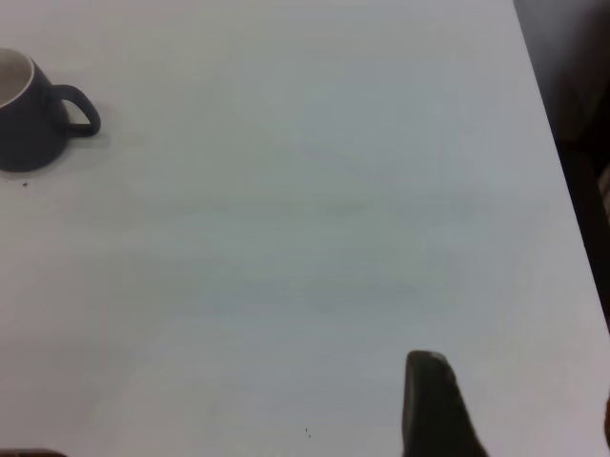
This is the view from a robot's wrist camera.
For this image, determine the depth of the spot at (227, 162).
About 56.3 centimetres
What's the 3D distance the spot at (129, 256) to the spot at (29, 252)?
About 8.8 centimetres
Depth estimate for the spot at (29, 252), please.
About 51.5 centimetres
